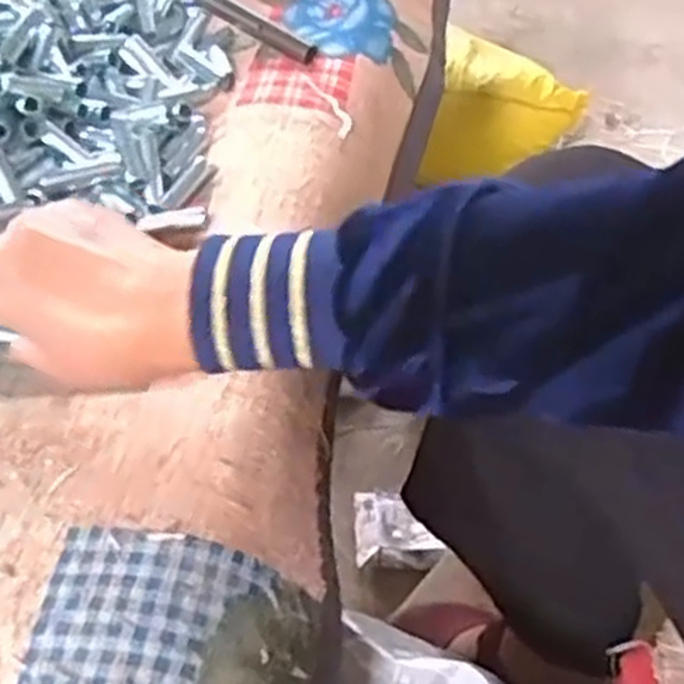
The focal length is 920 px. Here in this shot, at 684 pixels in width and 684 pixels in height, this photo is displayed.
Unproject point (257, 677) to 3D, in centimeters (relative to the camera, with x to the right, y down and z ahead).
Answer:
(-3.2, 13.0, 36.8)

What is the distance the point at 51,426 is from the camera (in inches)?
17.11

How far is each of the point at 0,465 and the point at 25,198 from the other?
0.160m

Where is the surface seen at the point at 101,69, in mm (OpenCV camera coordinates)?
(-153, -174, 581)

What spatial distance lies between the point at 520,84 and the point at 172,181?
0.854 metres

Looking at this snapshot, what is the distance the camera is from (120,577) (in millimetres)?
369

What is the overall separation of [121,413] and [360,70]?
32.1 centimetres

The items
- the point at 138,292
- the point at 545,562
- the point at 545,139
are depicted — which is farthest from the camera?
the point at 545,139

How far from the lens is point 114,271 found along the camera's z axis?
39.1cm

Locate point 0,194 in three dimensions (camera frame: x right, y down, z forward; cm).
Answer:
(-18.7, -8.1, 50.5)

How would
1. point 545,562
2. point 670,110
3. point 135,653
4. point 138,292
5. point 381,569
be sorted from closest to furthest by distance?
point 135,653, point 138,292, point 545,562, point 381,569, point 670,110

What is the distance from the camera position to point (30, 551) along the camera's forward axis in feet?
1.261

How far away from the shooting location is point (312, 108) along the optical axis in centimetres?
58.5

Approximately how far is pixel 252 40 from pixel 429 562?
53.5 centimetres

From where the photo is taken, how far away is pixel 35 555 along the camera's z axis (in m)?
0.382

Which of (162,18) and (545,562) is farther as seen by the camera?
(162,18)

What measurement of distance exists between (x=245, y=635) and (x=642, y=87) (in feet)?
4.523

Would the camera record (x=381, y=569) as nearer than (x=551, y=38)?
Yes

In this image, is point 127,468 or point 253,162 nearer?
point 127,468

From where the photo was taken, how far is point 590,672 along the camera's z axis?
2.107ft

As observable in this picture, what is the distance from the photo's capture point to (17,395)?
1.492 ft

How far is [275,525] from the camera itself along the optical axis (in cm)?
40.9

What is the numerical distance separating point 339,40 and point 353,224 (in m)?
0.325
